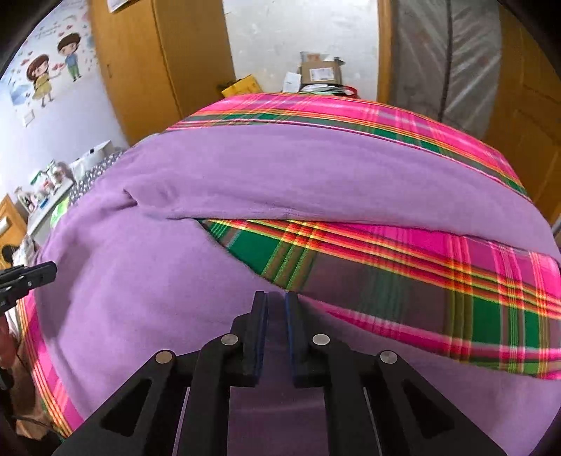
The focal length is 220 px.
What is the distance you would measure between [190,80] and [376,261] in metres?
1.305

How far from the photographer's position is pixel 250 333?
0.269 ft

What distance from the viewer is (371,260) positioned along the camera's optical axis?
14.8 cm

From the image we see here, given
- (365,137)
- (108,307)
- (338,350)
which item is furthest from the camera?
(365,137)

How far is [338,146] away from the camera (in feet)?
0.780

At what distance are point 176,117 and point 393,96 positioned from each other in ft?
4.452

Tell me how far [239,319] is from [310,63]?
1266 mm

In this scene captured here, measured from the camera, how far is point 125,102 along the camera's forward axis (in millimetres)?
849

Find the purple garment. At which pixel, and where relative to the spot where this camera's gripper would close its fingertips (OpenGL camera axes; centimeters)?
(147,280), offset (-10.7, 0.5, -1.8)

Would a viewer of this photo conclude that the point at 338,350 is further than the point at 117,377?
No

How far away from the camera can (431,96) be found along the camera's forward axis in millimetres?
921

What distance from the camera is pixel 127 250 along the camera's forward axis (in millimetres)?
168

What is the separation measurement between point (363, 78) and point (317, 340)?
1.316 m

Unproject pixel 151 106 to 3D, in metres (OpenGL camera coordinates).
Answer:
(-0.733, 0.764, -0.896)

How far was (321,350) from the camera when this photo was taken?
0.237 feet

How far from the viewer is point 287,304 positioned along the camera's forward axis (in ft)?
0.361

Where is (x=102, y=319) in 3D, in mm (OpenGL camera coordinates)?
(-147, -65, -125)

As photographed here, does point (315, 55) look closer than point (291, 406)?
No
